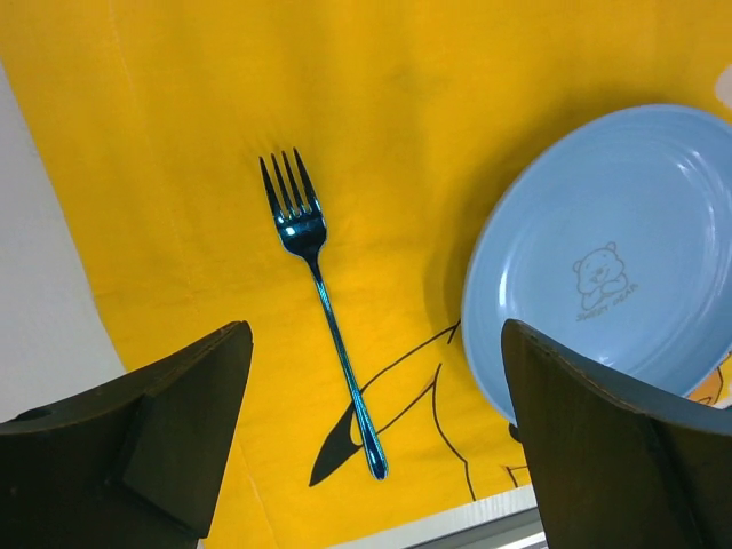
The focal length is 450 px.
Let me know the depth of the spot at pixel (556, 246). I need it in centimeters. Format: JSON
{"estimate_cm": 25.6}
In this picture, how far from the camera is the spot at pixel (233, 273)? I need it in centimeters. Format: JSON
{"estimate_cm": 22.5}
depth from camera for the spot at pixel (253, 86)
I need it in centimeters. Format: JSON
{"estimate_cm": 19.9}
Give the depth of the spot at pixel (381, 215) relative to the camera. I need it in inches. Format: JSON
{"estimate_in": 9.1}
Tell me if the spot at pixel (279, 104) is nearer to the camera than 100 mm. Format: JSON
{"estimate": false}
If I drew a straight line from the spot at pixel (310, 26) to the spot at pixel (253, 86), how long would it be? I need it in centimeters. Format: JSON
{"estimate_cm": 3.6}
